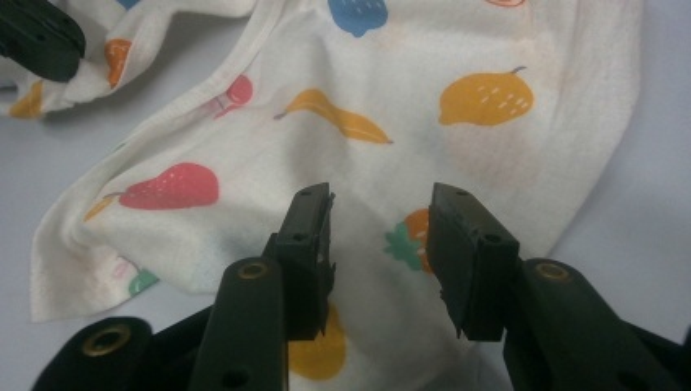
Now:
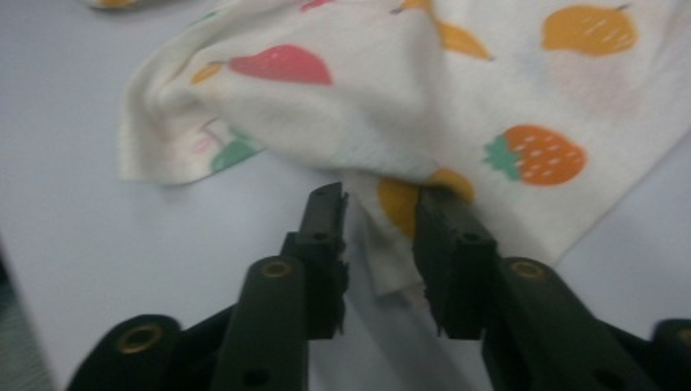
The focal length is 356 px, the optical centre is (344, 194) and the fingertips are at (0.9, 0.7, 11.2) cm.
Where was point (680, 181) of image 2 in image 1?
[589, 252]
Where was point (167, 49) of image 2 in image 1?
[74, 190]
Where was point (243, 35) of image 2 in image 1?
[152, 157]
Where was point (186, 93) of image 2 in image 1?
[85, 229]
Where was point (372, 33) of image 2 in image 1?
[257, 141]
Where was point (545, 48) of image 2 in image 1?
[442, 123]
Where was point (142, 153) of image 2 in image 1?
[52, 292]
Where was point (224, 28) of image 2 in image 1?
[132, 156]
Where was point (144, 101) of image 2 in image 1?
[61, 239]
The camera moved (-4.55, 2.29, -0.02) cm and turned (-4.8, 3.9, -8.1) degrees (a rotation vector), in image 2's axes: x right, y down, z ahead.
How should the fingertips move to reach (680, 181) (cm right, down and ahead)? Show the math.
Same point in image 1: (589, 252)
Lens distortion: small
Corrected for the turn = (589, 252) rotated by (4.8, -3.9, 8.1) degrees = (544, 250)
Parallax in x = 544 - 680 = -136 px
Pixels from centre = 544 - 344 = 200 px
Depth = (focal length * move right - pixels from centre * move ahead) / parallax = (356 * (-4.55) - 200 * (-0.02)) / (-136) = (-1619.8 - (-4)) / (-136) = -1615.8 / (-136) = 11.9 cm
Right of the camera = (x - centre x) * depth / focal length = (680 - 344) * 11.9 / 356 = 11.2 cm
Down from the camera = (y - centre y) * depth / focal length = (181 - 194) * 11.9 / 356 = -0.4 cm
Offset = (right, down, depth) - fingertips = (11.2, -0.4, 11.9) - (0.9, 0.7, 11.2) = (10.3, -1.1, 0.7) cm
Between the fingers? no
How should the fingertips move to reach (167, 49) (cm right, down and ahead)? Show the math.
Same point in image 1: (74, 190)
Lens distortion: small
Corrected for the turn = (74, 190) rotated by (4.8, -3.9, 8.1) degrees = (37, 117)
Parallax in x = 37 - 167 = -130 px
Pixels from centre = 37 - 344 = -307 px
Depth = (focal length * move right - pixels from centre * move ahead) / parallax = (356 * (-4.55) - (-307) * (-0.02)) / (-130) = (-1619.8 - 6.14) / (-130) = -1625.94 / (-130) = 12.5 cm
Right of the camera = (x - centre x) * depth / focal length = (167 - 344) * 12.5 / 356 = -6.2 cm
Down from the camera = (y - centre y) * depth / focal length = (49 - 194) * 12.5 / 356 = -5.1 cm
Offset = (right, down, depth) - fingertips = (-6.2, -5.1, 12.5) - (0.9, 0.7, 11.2) = (-7.1, -5.8, 1.3) cm
Between the fingers? no
